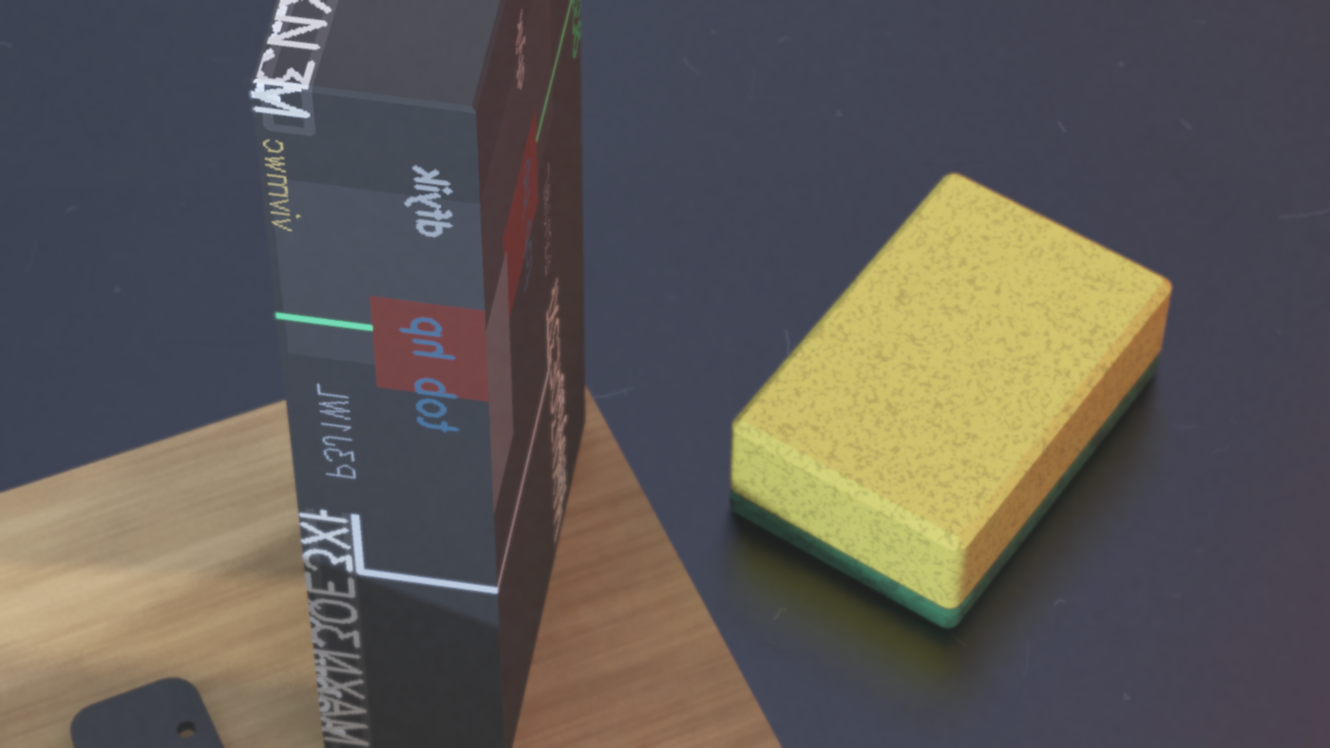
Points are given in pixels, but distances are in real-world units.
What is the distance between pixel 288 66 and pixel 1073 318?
0.791ft

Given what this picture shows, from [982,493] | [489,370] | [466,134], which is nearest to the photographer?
[466,134]

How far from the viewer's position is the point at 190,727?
77.7cm

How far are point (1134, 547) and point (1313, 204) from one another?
10.8 centimetres

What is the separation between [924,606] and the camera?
793mm

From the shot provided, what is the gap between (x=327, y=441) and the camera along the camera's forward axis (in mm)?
692

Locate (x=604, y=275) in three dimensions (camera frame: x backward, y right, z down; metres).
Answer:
(-0.855, -0.013, -0.022)

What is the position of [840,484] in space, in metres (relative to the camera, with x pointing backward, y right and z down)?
(-0.783, 0.036, 0.023)

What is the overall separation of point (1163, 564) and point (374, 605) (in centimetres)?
17.7

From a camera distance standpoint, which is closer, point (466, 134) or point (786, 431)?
point (466, 134)

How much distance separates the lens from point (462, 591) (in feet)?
2.369

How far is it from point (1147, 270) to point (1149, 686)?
92 mm

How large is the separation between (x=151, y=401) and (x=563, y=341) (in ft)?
0.361

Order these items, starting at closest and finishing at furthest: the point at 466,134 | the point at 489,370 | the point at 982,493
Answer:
the point at 466,134
the point at 489,370
the point at 982,493

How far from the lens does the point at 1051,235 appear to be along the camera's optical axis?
2.702ft

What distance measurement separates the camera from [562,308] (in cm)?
76.2

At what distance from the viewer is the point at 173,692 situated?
78.0cm

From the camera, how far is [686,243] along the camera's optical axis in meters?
0.861

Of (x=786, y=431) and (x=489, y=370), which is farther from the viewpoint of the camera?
(x=786, y=431)

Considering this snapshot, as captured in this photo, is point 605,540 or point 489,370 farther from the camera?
point 605,540

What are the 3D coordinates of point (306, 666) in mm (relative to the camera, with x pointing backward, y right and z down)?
(-788, -74, 60)

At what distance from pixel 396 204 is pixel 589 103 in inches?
9.99

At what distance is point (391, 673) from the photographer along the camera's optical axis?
0.748 meters
